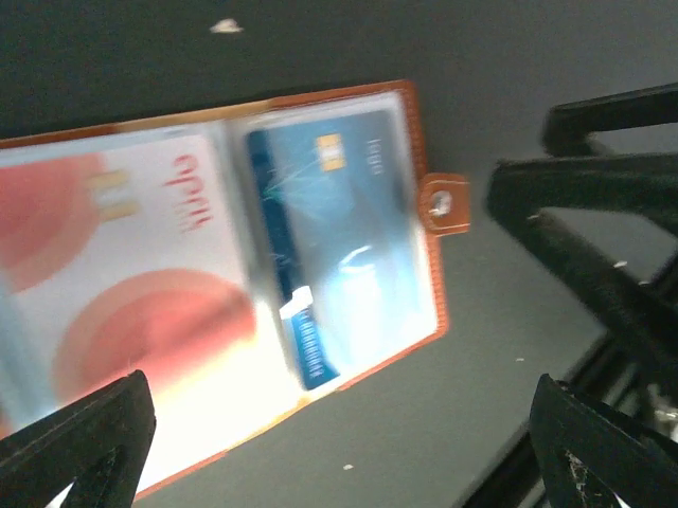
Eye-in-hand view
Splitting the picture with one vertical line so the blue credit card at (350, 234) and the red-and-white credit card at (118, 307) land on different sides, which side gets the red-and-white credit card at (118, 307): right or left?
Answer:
Left.
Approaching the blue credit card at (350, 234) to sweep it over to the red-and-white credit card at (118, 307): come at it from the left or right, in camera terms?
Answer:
Right.
